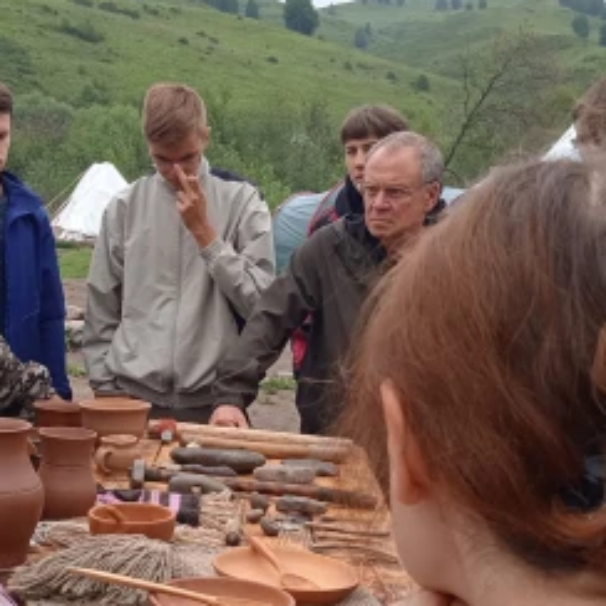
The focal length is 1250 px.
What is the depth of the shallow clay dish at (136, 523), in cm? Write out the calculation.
Edge pixels: (87, 516), (176, 524)
Actual span ≈ 18.8 cm
Apparent span = √((176 − 87)² + (524 − 516)²) = 89 px
Distance = focal length × actual span / apparent span = 1250 × 18.8 / 89 = 264.0 cm
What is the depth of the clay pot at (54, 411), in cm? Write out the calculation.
Edge pixels: (33, 411), (81, 411)
Actual span ≈ 12.4 cm
Apparent span = 81 − 33 = 48 px
Distance = focal length × actual span / apparent span = 1250 × 12.4 / 48 = 322.9 cm
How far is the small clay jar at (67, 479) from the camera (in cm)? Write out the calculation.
Edge pixels: (66, 426), (67, 519)
Actual span ≈ 21.0 cm
Apparent span = √((67 − 66)² + (519 − 426)²) = 93 px
Distance = focal length × actual span / apparent span = 1250 × 21.0 / 93 = 282.3 cm
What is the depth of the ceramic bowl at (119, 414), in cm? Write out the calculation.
Edge pixels: (81, 416), (149, 417)
Actual span ≈ 18.7 cm
Apparent span = √((149 − 81)² + (417 − 416)²) = 68 px
Distance = focal length × actual span / apparent span = 1250 × 18.7 / 68 = 343.8 cm
